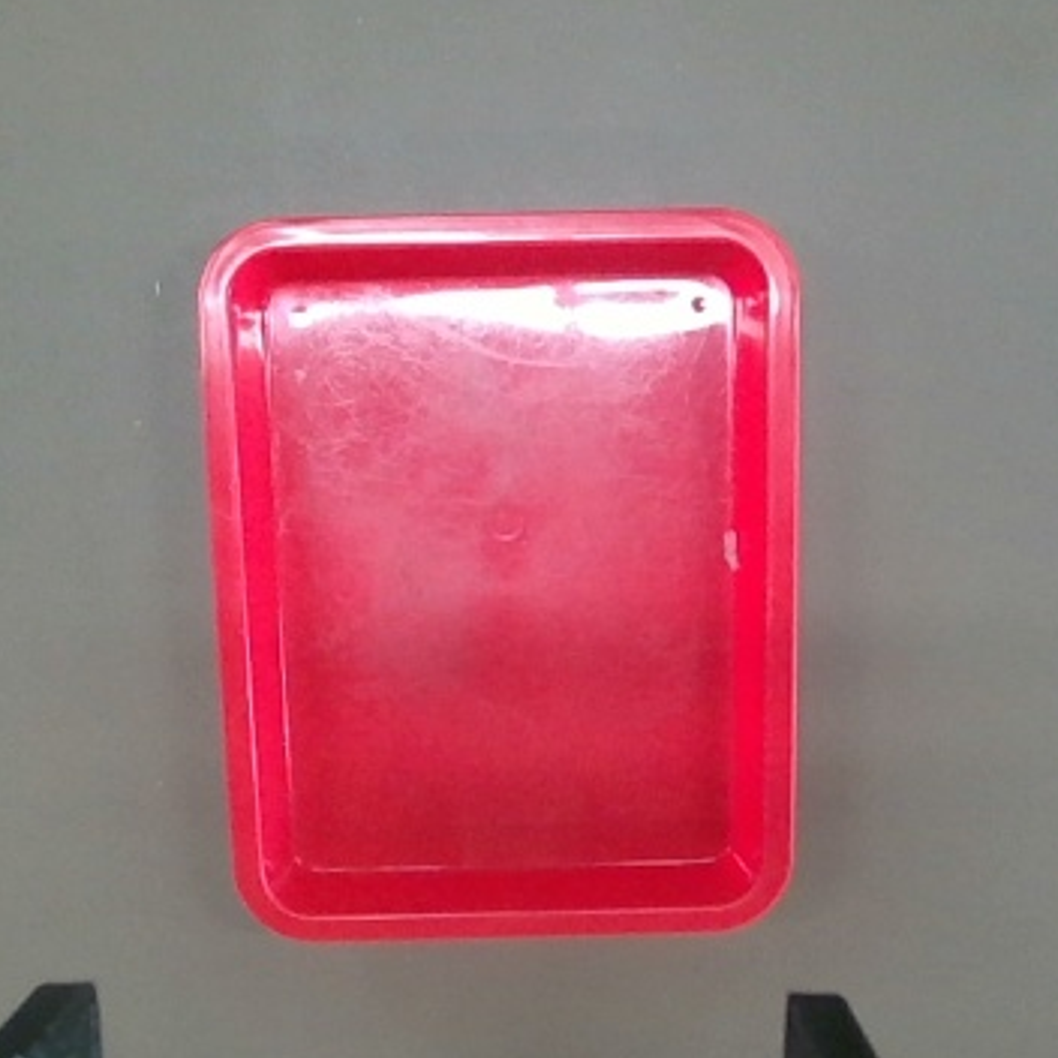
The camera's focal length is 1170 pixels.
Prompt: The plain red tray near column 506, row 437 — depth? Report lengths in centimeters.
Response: It's roughly 54.8 centimeters from the lens.

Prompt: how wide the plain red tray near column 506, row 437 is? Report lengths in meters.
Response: About 0.264 meters across.

